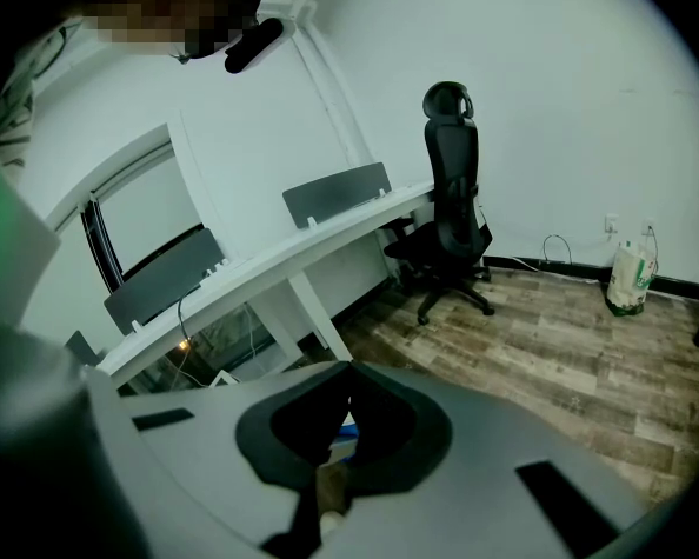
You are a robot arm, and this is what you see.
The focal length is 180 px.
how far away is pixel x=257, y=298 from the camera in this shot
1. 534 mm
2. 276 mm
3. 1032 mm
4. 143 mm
3. 1032 mm
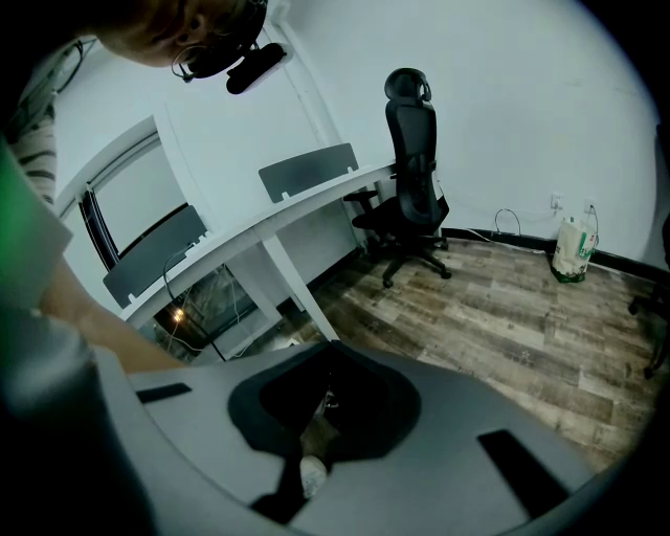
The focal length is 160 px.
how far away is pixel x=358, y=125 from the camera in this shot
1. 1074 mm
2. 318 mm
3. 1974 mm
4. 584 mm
1. 1074 mm
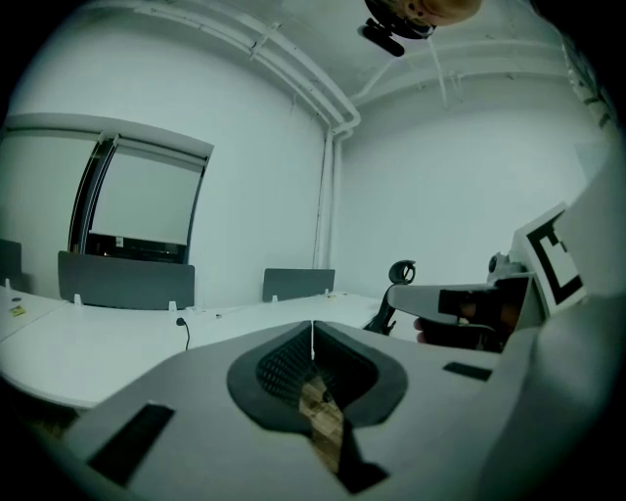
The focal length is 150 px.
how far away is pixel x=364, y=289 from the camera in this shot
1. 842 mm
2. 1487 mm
2. 1487 mm
